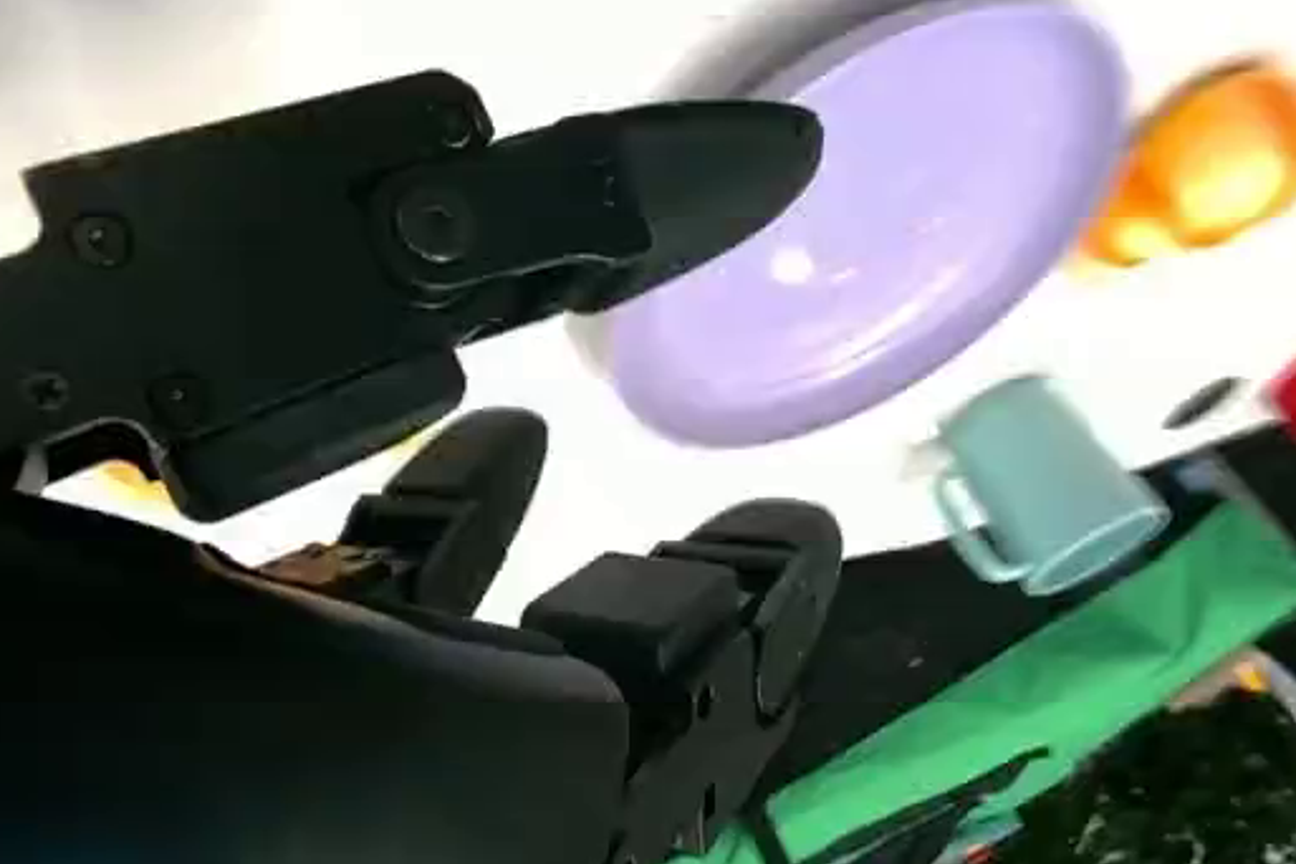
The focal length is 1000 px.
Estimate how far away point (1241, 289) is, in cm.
55.3
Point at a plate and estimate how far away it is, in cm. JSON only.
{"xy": [895, 233], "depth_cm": 36.5}
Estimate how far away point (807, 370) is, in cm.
40.6
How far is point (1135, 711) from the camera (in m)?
1.192
